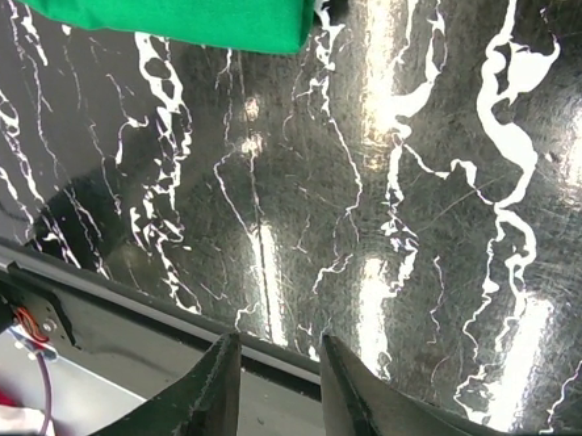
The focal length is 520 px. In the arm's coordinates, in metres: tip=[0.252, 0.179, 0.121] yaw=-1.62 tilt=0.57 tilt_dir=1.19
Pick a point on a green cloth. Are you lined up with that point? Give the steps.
Green cloth: at (229, 3)
Where the gripper would land: (415, 178)
Gap right in the picture ~ -0.069 m
Gap up in the picture ~ 0.068 m
Picture right, in the arm's axes = (cos(yaw), sin(yaw)) = (cos(-1.62), sin(-1.62)) = (-0.049, -0.999)
Picture up, in the arm's axes = (-sin(yaw), cos(yaw)) = (0.999, -0.049)
Move = gap right * picture right + gap up * picture up = -0.069 * (-0.049, -0.999) + 0.068 * (0.999, -0.049) = (0.071, 0.066) m
Goal = tip + move = (0.252, 0.179) + (0.071, 0.066) = (0.323, 0.245) m
Distance to move = sqrt(0.071**2 + 0.066**2) = 0.097 m
Lined up (within 0.02 m)? 0.097 >= 0.02, so no
